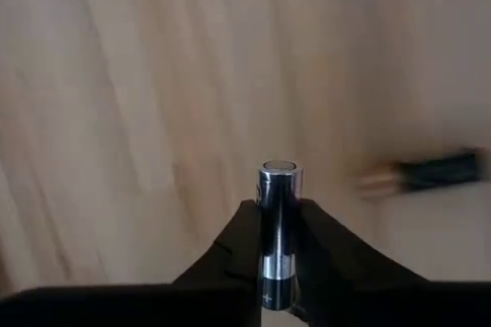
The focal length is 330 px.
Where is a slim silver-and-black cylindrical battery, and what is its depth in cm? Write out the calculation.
Pixel: (280, 172)
Endpoints: (271, 309), (281, 160)
Span in the image = √((281 - 271)² + (309 - 160)²) = 149 px
Actual span ≈ 4.4 cm
Distance = focal length · actual span / span in the image = 330 · 4.4 / 149 = 9.7 cm
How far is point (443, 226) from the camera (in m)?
0.13
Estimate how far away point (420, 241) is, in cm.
13.6
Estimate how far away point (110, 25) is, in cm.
15.7
